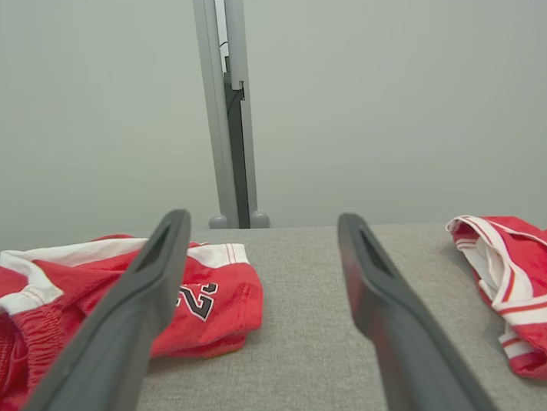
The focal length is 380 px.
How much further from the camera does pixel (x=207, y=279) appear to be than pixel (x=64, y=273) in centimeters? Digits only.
5.0

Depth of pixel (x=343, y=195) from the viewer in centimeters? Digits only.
75.4

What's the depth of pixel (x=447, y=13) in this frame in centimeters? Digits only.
61.2

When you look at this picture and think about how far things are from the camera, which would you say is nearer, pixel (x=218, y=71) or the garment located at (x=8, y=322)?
garment located at (x=8, y=322)

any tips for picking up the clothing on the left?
pinch a loose fold of the fabric and lift it slowly so it doesn't snag or drag.

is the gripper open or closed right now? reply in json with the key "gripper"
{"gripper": "open"}

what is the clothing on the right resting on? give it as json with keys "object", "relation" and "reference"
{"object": "clothing on the right", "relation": "on", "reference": "grey textured surface"}

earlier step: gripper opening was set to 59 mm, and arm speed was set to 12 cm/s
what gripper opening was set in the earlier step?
the gripper opening was set to 59 mm.

